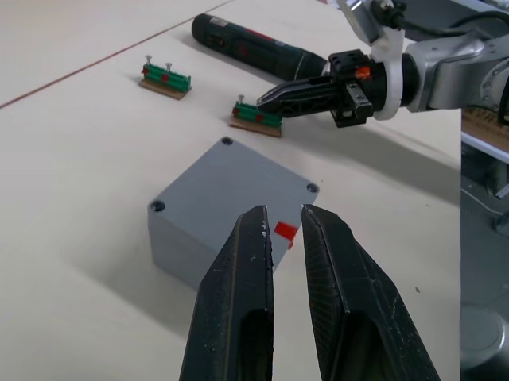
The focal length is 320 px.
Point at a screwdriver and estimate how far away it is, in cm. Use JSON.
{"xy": [289, 63], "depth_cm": 34.8}
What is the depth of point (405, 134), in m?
0.364
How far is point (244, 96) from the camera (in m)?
0.333
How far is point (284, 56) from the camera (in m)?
0.349
